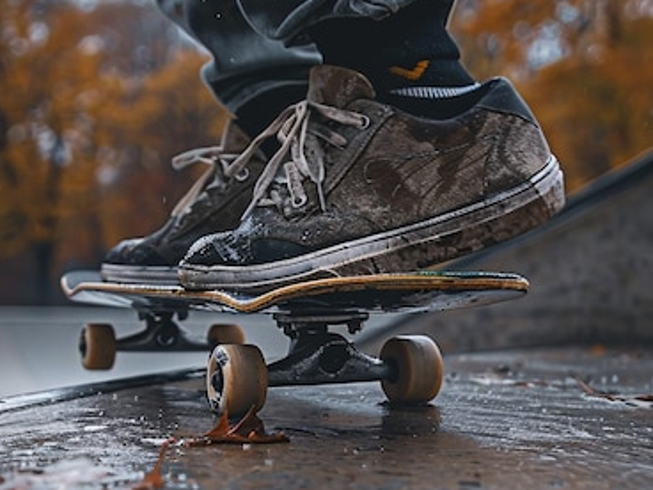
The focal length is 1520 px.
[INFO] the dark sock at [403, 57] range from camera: 109 cm.
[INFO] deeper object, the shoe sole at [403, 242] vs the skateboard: The skateboard.
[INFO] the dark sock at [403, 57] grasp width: 8 cm.
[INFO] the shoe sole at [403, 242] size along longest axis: 27 cm.
